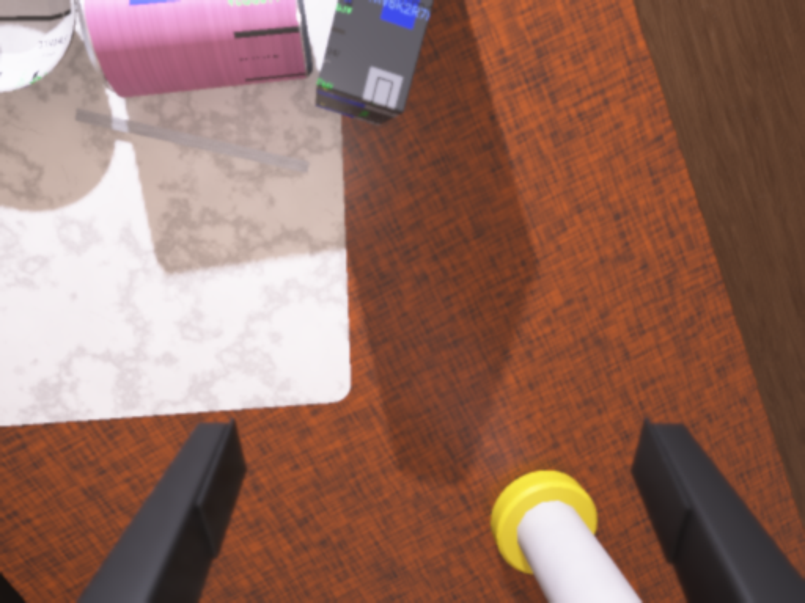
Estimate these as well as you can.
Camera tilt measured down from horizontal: 74 deg
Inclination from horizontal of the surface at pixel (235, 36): 21 deg
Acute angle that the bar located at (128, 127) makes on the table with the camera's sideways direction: 13 deg
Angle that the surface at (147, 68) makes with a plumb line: 47 deg
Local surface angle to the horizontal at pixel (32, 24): 0 deg
